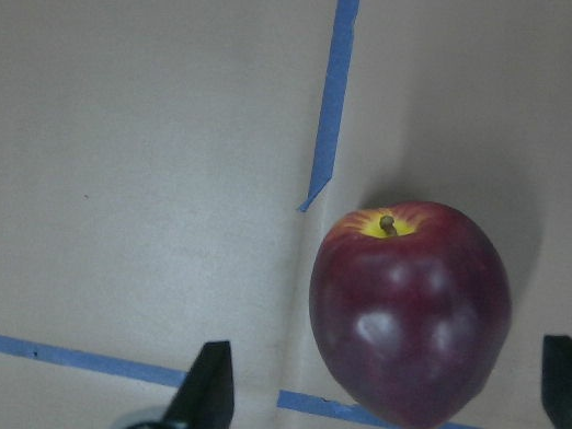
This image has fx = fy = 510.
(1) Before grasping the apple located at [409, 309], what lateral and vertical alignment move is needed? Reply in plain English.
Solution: The horizontal and vertical correction to target the apple located at [409, 309] is 1.1 cm to the right and 0.3 cm up.
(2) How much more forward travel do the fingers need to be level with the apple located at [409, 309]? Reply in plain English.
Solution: The forward distance from the fingertips along the tool axis to the apple located at [409, 309] is 2.6 cm.
